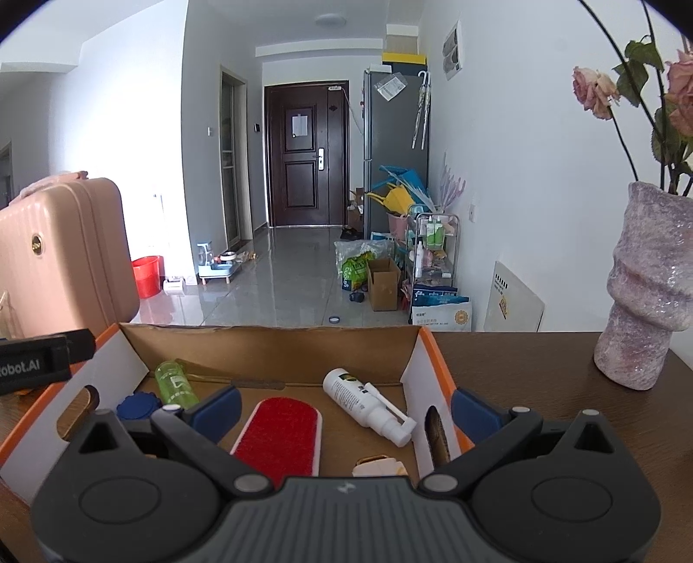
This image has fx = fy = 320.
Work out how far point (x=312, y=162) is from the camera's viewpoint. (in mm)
about 4060 millimetres
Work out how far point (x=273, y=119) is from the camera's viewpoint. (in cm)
about 377.4 centimetres
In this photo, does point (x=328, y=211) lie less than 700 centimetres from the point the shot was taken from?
yes
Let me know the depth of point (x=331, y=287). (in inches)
about 100.2 inches
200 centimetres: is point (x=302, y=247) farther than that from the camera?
yes
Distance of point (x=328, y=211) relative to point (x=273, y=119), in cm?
about 156.1 centimetres
